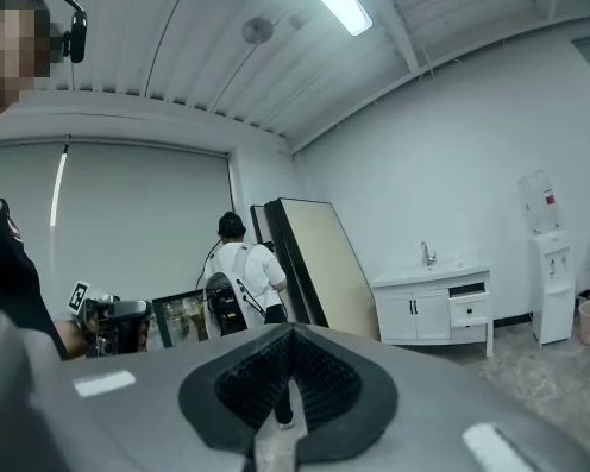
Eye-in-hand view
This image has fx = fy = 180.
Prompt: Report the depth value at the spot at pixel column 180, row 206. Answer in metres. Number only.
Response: 1.68

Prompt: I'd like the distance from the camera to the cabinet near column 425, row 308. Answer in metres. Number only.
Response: 1.29

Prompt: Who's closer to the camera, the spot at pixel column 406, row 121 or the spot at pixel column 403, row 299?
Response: spot at pixel column 403, row 299

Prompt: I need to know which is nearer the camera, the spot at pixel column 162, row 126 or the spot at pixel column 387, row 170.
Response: spot at pixel column 162, row 126

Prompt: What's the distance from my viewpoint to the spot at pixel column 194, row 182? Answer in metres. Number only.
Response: 1.82

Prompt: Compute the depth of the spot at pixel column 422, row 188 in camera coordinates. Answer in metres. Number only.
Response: 1.64

